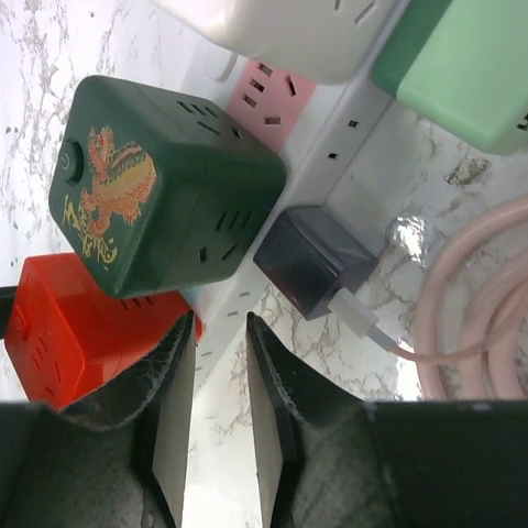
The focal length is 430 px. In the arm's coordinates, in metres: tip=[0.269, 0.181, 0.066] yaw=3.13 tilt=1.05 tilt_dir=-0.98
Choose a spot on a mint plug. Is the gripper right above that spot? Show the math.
Mint plug: pixel (486, 66)
Going straight down, the gripper lands at: (310, 305)
Gap right in the picture ~ 0.073 m
Gap up in the picture ~ 0.075 m
Picture right, in the arm's axes = (cos(yaw), sin(yaw)) = (cos(3.13), sin(3.13)) = (-1.000, 0.012)
Picture up, in the arm's axes = (-sin(yaw), cos(yaw)) = (-0.012, -1.000)
Move = gap right * picture right + gap up * picture up = 0.073 * (-1.000, 0.012) + 0.075 * (-0.012, -1.000) = (-0.074, -0.074) m
Target = tip + move = (0.269, 0.181) + (-0.074, -0.074) = (0.195, 0.107) m
Length of the move = sqrt((-0.074)**2 + (-0.074)**2) = 0.105 m
Lined up (within 0.02 m)? 0.105 >= 0.02, so no
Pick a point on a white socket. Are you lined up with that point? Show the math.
White socket: pixel (349, 128)
Going straight down, the gripper lands at: (310, 305)
Gap right in the picture ~ 0.027 m
Gap up in the picture ~ 0.069 m
Picture right, in the arm's axes = (cos(yaw), sin(yaw)) = (cos(3.13), sin(3.13)) = (-1.000, 0.012)
Picture up, in the arm's axes = (-sin(yaw), cos(yaw)) = (-0.012, -1.000)
Move = gap right * picture right + gap up * picture up = 0.027 * (-1.000, 0.012) + 0.069 * (-0.012, -1.000) = (-0.028, -0.069) m
Target = tip + move = (0.269, 0.181) + (-0.028, -0.069) = (0.241, 0.112) m
Length of the move = sqrt((-0.028)**2 + (-0.069)**2) = 0.074 m
Lined up (within 0.02 m)? 0.074 >= 0.02, so no
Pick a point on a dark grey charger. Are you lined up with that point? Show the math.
Dark grey charger: pixel (310, 259)
Going straight down, the gripper lands at: (310, 305)
Gap right in the picture ~ 0.020 m
Gap up in the picture ~ 0.022 m
Picture right, in the arm's axes = (cos(yaw), sin(yaw)) = (cos(3.13), sin(3.13)) = (-1.000, 0.012)
Picture up, in the arm's axes = (-sin(yaw), cos(yaw)) = (-0.012, -1.000)
Move = gap right * picture right + gap up * picture up = 0.020 * (-1.000, 0.012) + 0.022 * (-0.012, -1.000) = (-0.020, -0.022) m
Target = tip + move = (0.269, 0.181) + (-0.020, -0.022) = (0.249, 0.159) m
Length of the move = sqrt((-0.020)**2 + (-0.022)**2) = 0.030 m
Lined up (within 0.02 m)? 0.030 >= 0.02, so no
